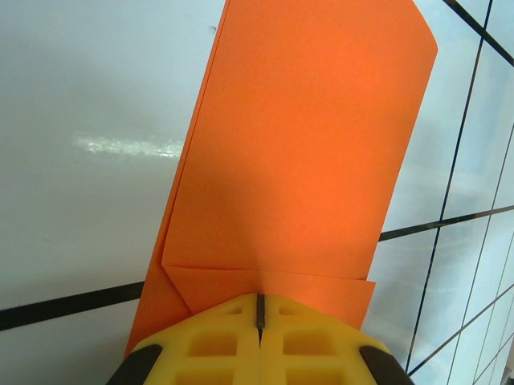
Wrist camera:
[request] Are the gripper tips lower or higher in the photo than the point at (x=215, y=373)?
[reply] Higher.
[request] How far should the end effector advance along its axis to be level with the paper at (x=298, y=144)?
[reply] 0.020m.
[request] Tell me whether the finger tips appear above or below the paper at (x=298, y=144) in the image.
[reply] Below.
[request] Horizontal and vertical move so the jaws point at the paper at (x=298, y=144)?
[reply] Right 0.011m and up 0.044m.
